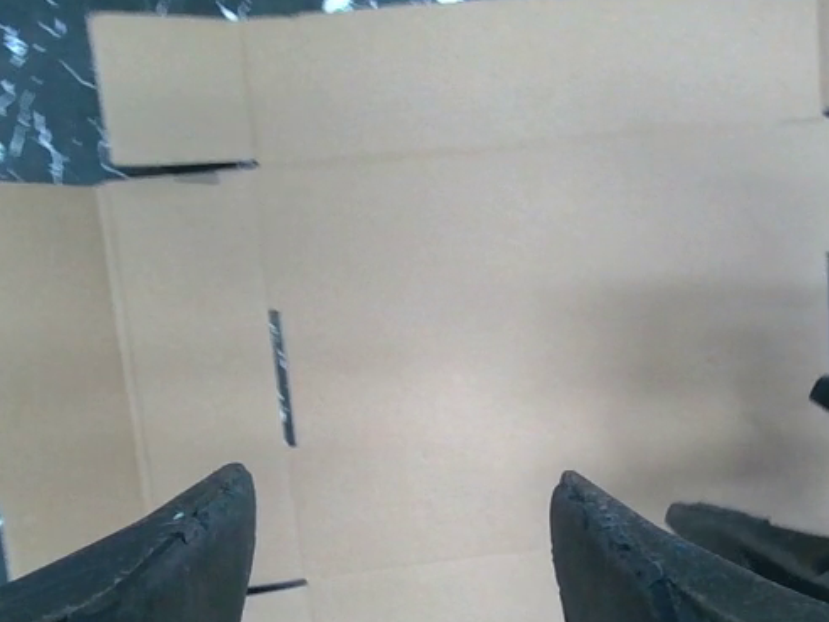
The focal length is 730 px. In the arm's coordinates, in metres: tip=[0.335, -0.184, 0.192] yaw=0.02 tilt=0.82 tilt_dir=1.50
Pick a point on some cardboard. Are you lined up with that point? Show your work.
Cardboard: at (546, 206)
Where the gripper would land if it went straight down: (367, 415)
Error right in the picture: about 0.078 m
Error up in the picture: about 0.092 m
Picture right, in the arm's axes = (cos(yaw), sin(yaw)) = (cos(0.02), sin(0.02)) = (1.000, 0.020)
Picture up, in the arm's axes = (-sin(yaw), cos(yaw)) = (-0.020, 1.000)
Move = error right * picture right + error up * picture up = 0.078 * (1.000, 0.020) + 0.092 * (-0.020, 1.000) = (0.076, 0.094) m
New position = tip + move = (0.335, -0.184) + (0.076, 0.094) = (0.411, -0.090) m
Length of the move = sqrt(0.076^2 + 0.094^2) = 0.121 m
Lined up (within 0.02 m)? 0.121 >= 0.02, so no
